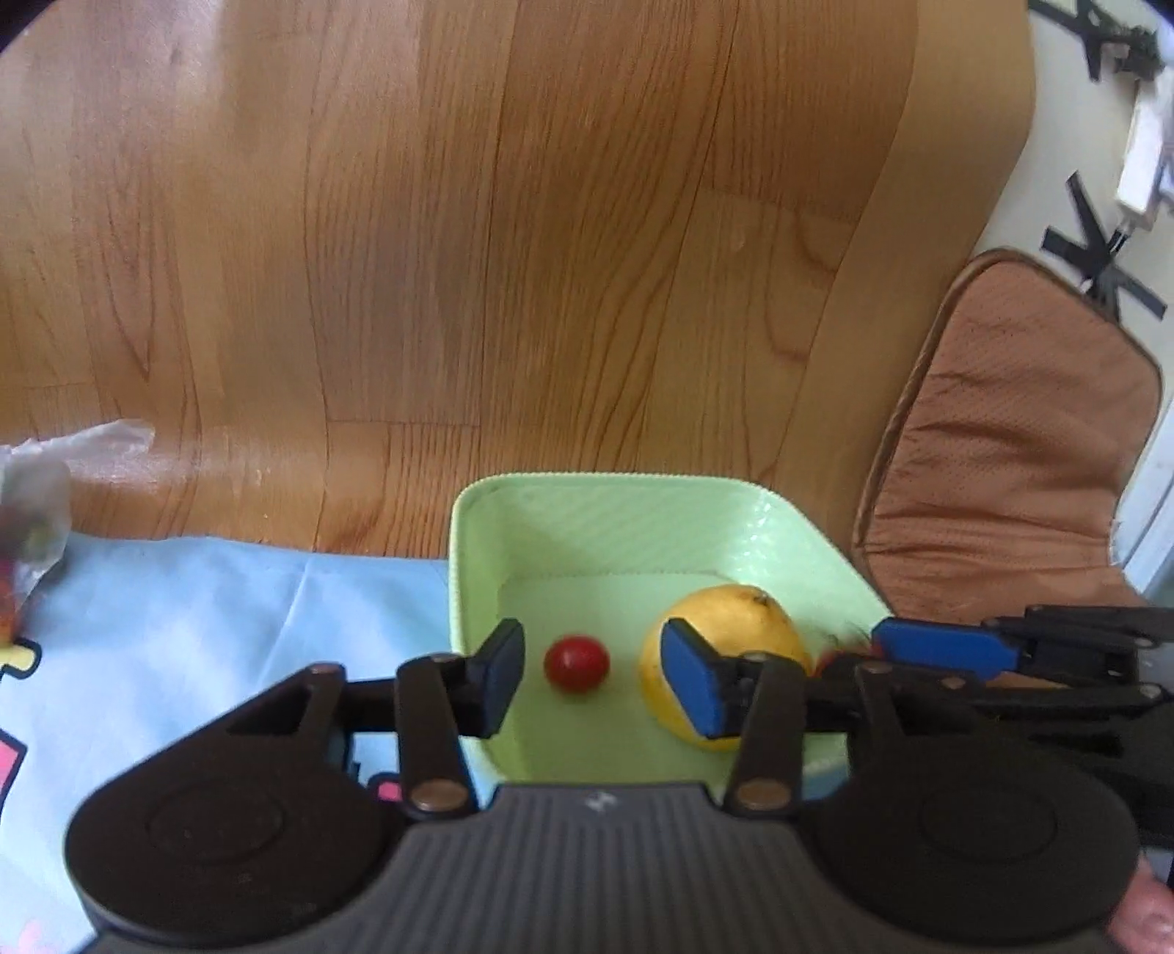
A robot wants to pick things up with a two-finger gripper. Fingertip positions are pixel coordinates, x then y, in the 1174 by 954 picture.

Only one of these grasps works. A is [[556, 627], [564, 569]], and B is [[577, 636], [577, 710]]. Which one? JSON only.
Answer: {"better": "B", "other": "misses"}

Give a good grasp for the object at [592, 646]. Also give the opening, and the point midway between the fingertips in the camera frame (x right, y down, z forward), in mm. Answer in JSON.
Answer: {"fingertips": [[578, 620], [585, 731]], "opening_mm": 61, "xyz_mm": [-8, 71, 225]}

